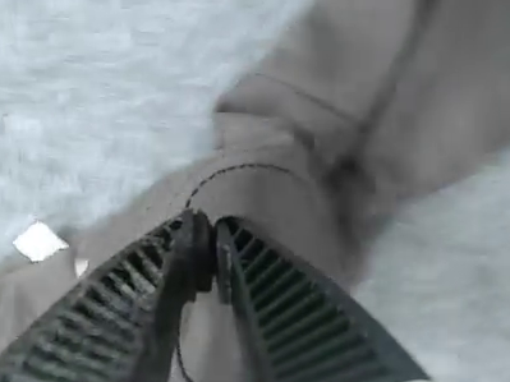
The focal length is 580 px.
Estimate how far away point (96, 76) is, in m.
0.225
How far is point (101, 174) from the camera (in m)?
0.236
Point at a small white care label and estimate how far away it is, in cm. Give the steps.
Pixel: (38, 243)
Opposite edges: (24, 231), (51, 254)
Size in pixels = √((51 - 24)² + (254 - 231)²) = 35 px
Actual size ≈ 1.6 cm
Distance = focal length × actual size / size in pixels = 580 × 1.6 / 35 = 26.5 cm
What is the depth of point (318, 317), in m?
0.097
